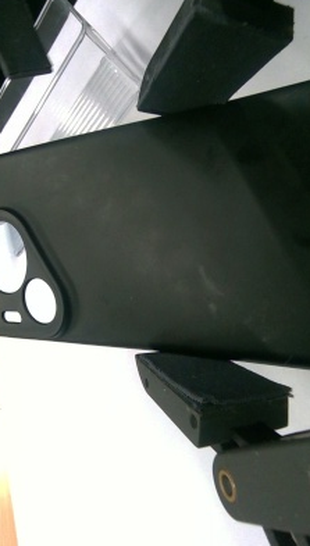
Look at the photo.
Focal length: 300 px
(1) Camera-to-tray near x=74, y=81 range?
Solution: 34.6 centimetres
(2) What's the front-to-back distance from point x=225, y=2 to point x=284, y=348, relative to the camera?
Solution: 2.4 centimetres
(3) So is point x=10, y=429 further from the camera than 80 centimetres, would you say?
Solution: no
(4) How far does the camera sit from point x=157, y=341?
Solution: 10.0 centimetres
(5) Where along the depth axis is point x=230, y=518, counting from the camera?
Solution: 17.6 centimetres
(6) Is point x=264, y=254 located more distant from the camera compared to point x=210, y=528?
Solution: no
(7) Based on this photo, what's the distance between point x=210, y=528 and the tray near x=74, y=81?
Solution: 43.2 centimetres
